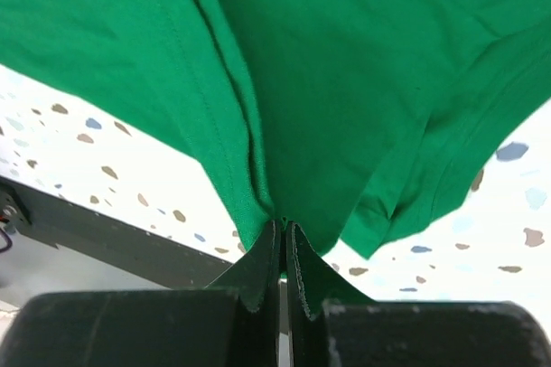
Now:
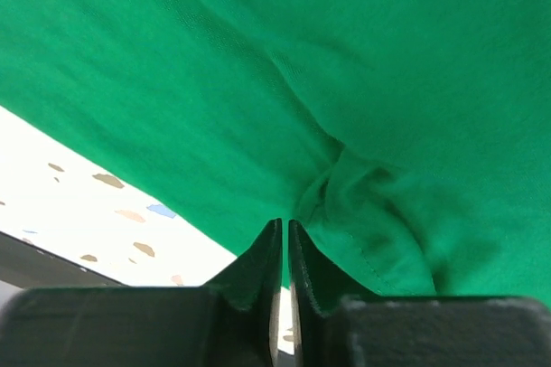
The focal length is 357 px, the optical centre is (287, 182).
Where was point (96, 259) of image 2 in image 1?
[97, 200]
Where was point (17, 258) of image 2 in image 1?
[65, 218]
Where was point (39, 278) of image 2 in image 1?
[82, 235]
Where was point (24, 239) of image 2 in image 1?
[60, 196]
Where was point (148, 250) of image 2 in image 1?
[111, 173]
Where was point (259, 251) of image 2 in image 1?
on the gripper
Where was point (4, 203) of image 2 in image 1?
[36, 162]
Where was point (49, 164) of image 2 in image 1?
[33, 111]
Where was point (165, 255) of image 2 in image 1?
[120, 173]
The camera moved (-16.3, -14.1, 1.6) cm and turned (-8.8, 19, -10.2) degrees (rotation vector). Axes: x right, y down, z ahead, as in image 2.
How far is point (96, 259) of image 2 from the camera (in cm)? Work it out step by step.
Same point in image 1: (97, 200)
Lens distortion: small
With the camera's turn undone = (97, 200) rotated by (8.8, -19, 10.2) degrees = (-95, 84)
Shift in x = -95 - 96 = -191 px
Pixels from centre = -95 - 287 = -382 px
Depth = (focal length * move right - pixels from centre * move ahead) / shift = (357 * (-16.3) - (-382) * 1.6) / (-191) = (-5819.1 - (-611.2)) / (-191) = -5207.9 / (-191) = 27.3 cm
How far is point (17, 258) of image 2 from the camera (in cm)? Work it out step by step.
Same point in image 1: (65, 218)
Lens distortion: small
With the camera's turn undone = (65, 218) rotated by (8.8, -19, 10.2) degrees = (-152, 98)
Shift in x = -152 - 17 = -169 px
Pixels from centre = -152 - 287 = -439 px
Depth = (focal length * move right - pixels from centre * move ahead) / shift = (357 * (-16.3) - (-439) * 1.6) / (-169) = (-5819.1 - (-702.4)) / (-169) = -5116.7 / (-169) = 30.3 cm
